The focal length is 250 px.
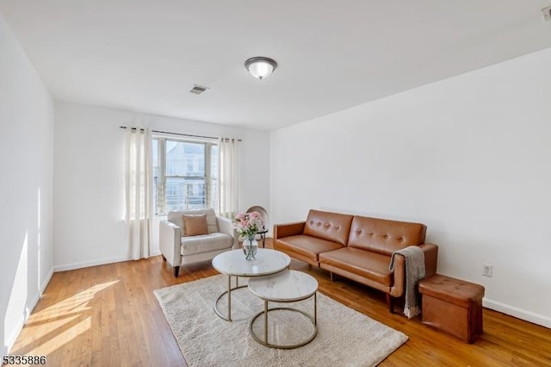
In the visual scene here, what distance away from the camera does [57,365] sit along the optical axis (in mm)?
1793

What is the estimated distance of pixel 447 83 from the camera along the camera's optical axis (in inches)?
113

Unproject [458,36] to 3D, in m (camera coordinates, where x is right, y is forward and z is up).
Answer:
(1.47, 2.05, 1.18)

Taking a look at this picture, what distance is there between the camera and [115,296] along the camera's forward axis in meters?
2.85

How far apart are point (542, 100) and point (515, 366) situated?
7.26 ft

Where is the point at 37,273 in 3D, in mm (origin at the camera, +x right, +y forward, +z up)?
(-2599, 2777, -982)

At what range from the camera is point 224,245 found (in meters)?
3.82

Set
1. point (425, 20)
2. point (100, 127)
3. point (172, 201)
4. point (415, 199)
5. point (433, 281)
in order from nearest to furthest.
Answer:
point (425, 20)
point (433, 281)
point (415, 199)
point (100, 127)
point (172, 201)

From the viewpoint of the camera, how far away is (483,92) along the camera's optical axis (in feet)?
8.59

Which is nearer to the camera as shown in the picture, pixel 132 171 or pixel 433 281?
pixel 433 281

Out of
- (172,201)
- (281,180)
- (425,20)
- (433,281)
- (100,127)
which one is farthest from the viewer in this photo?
(281,180)

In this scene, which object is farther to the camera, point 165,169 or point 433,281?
point 165,169

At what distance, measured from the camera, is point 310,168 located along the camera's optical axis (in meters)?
4.73

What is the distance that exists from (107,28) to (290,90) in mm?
1968

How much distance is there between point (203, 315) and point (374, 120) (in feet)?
10.7

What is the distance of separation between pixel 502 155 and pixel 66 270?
18.2 ft

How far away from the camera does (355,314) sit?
2.47m

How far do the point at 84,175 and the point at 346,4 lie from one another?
4.07 meters

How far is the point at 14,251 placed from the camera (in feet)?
6.72

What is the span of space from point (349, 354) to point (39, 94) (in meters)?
3.98

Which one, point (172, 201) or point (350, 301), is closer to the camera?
point (350, 301)

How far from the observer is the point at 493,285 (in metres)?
2.57

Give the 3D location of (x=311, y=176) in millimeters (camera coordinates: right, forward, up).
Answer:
(663, 4723, 136)
